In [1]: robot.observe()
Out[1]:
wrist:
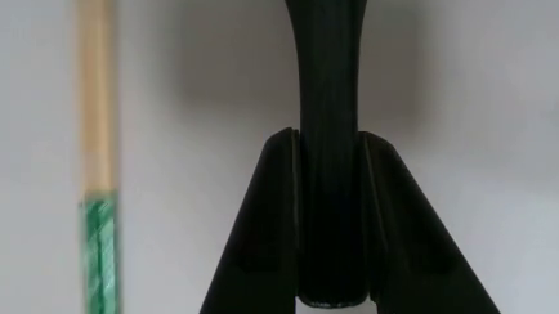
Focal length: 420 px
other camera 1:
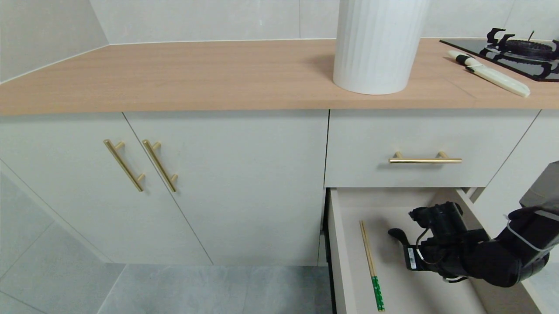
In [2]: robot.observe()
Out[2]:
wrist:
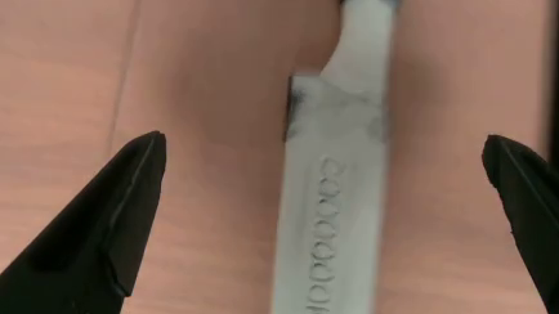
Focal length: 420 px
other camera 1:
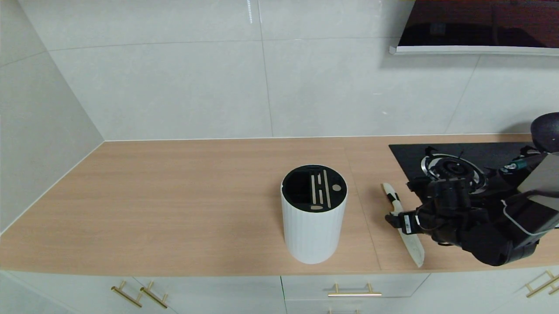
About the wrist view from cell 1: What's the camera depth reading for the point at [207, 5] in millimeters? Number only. 175
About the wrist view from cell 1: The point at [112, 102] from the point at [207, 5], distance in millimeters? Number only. 58
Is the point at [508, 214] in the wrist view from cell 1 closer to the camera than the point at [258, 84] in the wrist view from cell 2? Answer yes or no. Yes.
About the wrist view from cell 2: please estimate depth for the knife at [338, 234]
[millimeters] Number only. 194
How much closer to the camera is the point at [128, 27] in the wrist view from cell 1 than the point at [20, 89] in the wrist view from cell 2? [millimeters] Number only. 39
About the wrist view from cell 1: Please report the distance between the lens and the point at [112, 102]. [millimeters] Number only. 184
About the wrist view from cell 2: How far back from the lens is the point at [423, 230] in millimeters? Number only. 207
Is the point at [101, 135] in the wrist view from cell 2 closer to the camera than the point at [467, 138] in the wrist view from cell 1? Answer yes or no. No.
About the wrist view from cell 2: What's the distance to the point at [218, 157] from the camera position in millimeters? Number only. 212
